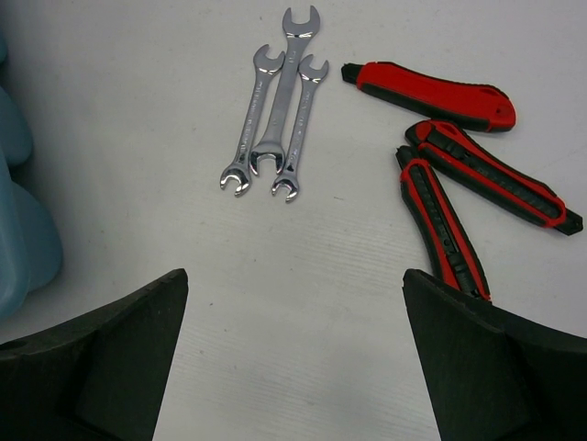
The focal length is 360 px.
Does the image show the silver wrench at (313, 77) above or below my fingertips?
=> Above.
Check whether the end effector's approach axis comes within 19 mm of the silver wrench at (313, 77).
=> No.
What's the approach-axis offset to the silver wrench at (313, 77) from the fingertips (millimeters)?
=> ~258 mm.
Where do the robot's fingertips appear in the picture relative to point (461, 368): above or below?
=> Above.
